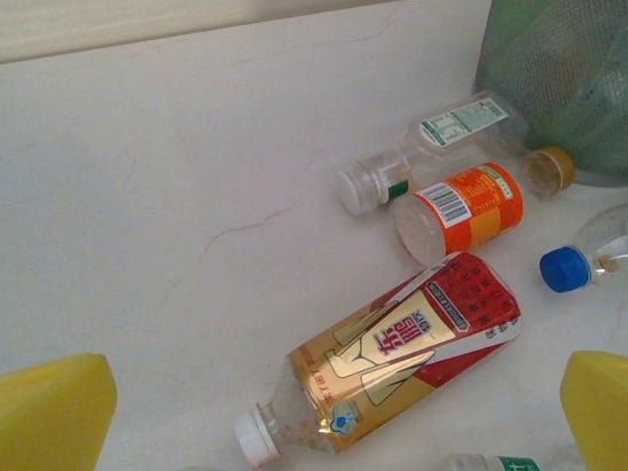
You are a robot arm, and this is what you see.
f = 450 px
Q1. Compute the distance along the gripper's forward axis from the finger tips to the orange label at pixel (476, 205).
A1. 22.2cm

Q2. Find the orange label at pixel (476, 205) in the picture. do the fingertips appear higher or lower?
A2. lower

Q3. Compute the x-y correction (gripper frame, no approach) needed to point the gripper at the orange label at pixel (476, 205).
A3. right by 10.1cm and down by 6.6cm

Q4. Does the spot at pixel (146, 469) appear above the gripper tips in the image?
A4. no

